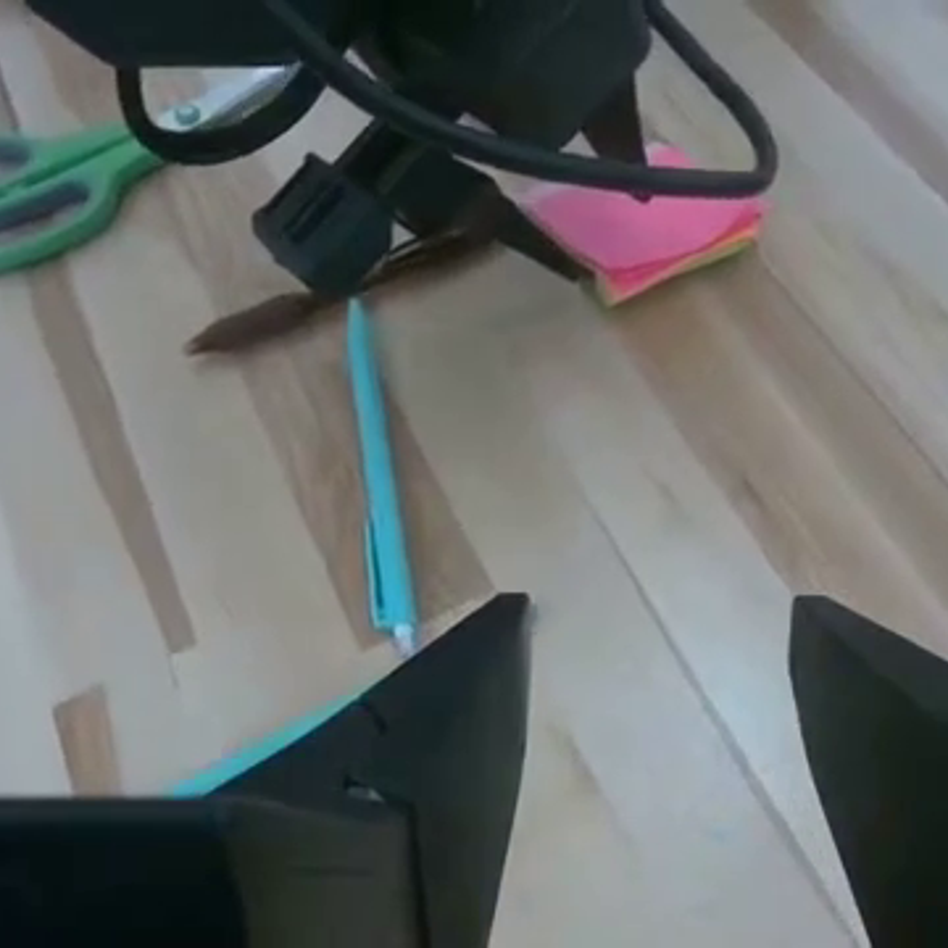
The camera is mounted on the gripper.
Am I, at my fingertips, closer than 0.44 metres to the teal pen near (383,525)? Format: JSON
Answer: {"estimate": true}
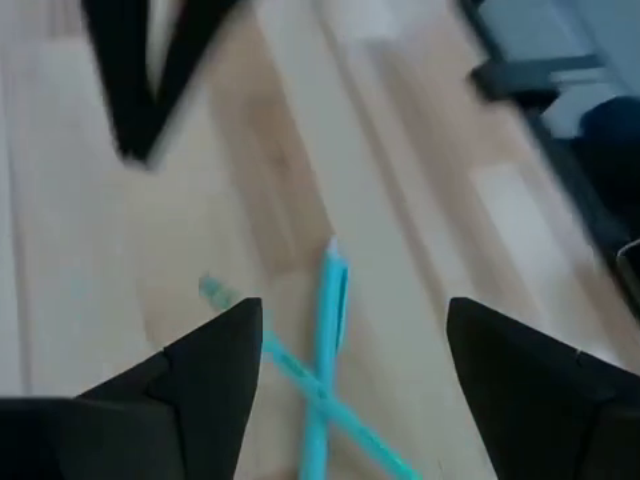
Am I, at my fingertips, closer than 0.2 metres to the teal pen near (335,267)? Format: JSON
Answer: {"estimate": true}
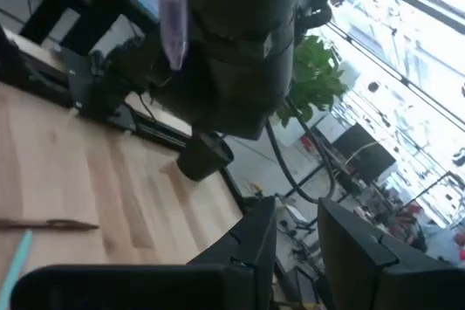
Am I, at my fingertips, closer than 0.2 metres to the teal pen near (22,252)? Format: JSON
Answer: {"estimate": false}
